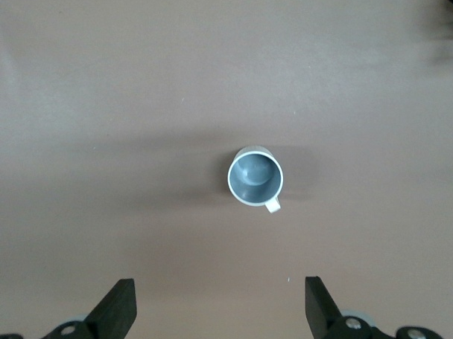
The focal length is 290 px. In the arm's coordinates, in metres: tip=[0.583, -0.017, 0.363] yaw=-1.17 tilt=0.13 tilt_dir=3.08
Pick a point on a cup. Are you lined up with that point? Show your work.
Cup: at (255, 174)
Spot straight below the gripper: (243, 165)
Gap right in the image: about 0.023 m
Gap up in the image: about -0.016 m
Image right, in the arm's axes = (cos(yaw), sin(yaw)) = (cos(-1.17), sin(-1.17)) = (0.390, -0.921)
Image up, in the arm's axes = (-sin(yaw), cos(yaw)) = (0.921, 0.390)
Move = gap right * image right + gap up * image up = 0.023 * (0.390, -0.921) + (-0.016) * (0.921, 0.390) = (-0.006, -0.027) m
Goal = tip + move = (0.583, -0.017) + (-0.006, -0.027) = (0.577, -0.044) m
Length of the move = sqrt((-0.006)^2 + (-0.027)^2) = 0.028 m
Lined up (within 0.02 m)? 0.028 >= 0.02, so no
